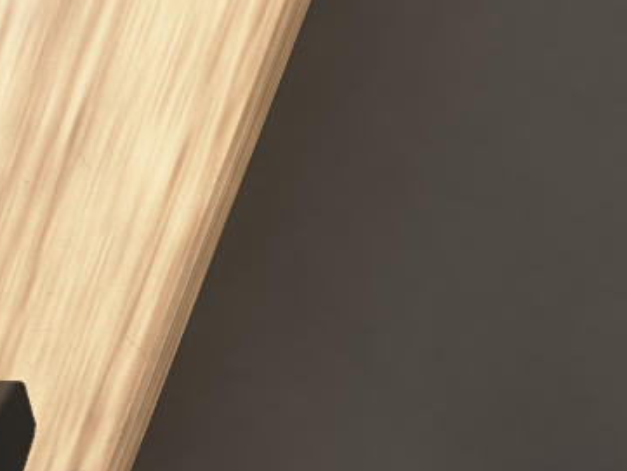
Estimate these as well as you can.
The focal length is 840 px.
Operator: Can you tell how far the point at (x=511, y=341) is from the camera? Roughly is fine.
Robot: The camera is 87cm from the point at (x=511, y=341).
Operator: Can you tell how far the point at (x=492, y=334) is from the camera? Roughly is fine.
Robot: The camera is 87cm from the point at (x=492, y=334).
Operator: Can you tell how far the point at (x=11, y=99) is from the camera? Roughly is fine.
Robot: The camera is 22cm from the point at (x=11, y=99).
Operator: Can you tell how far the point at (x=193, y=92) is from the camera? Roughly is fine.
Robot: The camera is 21cm from the point at (x=193, y=92).
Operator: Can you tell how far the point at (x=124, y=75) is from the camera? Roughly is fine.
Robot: The camera is 21cm from the point at (x=124, y=75).
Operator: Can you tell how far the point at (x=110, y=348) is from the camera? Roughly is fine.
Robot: The camera is 22cm from the point at (x=110, y=348).
